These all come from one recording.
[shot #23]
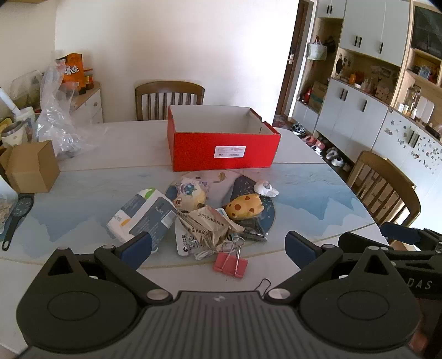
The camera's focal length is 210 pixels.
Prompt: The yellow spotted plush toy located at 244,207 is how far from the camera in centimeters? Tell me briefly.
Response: Close to 39.0 cm.

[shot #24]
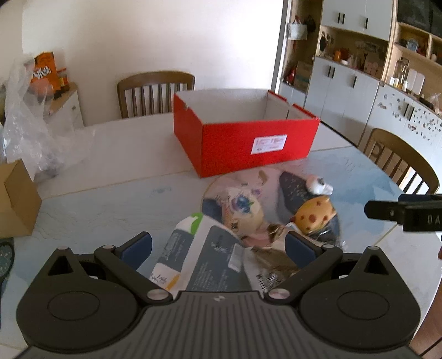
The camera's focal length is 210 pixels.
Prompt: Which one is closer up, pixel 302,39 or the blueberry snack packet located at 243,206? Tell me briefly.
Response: The blueberry snack packet located at 243,206 is the nearer one.

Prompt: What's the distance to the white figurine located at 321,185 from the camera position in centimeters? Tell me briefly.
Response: Approximately 36.4 cm.

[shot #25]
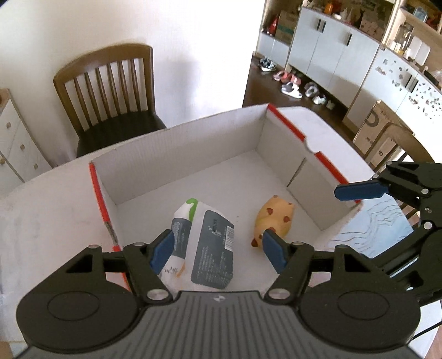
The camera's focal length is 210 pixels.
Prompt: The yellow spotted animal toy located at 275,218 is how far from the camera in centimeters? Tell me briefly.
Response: Depth: 26.5 cm.

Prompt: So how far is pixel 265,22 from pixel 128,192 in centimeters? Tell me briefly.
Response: About 294.1 cm apart.

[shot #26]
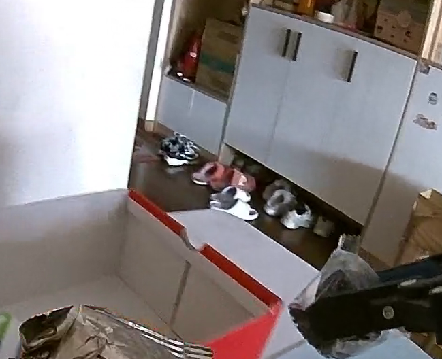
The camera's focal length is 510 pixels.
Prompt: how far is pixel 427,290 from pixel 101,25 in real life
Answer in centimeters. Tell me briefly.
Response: Close to 122.0 cm.

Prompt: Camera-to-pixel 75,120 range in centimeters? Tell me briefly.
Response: The depth is 131.7 cm.

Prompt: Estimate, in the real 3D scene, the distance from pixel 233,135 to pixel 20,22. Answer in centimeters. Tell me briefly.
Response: I get 186.5 cm.

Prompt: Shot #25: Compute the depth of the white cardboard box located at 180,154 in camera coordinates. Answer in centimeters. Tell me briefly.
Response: 29.6 cm from the camera.

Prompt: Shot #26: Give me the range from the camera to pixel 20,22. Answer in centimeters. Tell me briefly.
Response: About 109.8 cm from the camera.

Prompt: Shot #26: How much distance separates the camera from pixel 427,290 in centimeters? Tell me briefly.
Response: Roughly 17.1 cm from the viewpoint.

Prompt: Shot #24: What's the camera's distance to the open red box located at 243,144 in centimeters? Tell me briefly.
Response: Roughly 36.8 cm from the viewpoint.

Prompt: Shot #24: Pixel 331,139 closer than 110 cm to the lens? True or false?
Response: True

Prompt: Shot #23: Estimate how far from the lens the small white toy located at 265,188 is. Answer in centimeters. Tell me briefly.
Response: Approximately 47.8 cm.

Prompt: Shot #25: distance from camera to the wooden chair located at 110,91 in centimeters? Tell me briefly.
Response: It's 80.9 cm away.

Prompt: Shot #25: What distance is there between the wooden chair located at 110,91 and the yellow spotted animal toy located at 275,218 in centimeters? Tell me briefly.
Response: Roughly 93.2 cm.

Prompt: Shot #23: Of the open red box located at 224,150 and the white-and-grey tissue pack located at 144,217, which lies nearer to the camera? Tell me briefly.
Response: The white-and-grey tissue pack.

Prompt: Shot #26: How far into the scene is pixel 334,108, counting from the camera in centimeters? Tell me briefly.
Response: It's about 237.3 cm away.

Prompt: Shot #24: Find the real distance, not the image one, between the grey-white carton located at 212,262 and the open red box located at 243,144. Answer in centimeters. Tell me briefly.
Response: About 22.9 cm.

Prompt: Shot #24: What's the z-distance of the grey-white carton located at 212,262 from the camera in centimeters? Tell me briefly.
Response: Roughly 20.8 cm from the viewpoint.

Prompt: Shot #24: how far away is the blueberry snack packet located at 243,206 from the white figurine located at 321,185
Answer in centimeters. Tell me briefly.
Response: It's about 18.5 cm.

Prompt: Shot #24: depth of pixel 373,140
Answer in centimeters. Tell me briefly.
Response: It's roughly 78.8 cm from the lens.

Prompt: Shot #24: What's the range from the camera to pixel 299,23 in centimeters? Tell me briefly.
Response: 220.5 cm.

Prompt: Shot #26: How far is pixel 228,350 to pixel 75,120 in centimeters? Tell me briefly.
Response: It comes to 107.2 cm.

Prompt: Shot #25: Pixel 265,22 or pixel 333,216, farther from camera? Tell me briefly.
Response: The more distant is pixel 265,22.

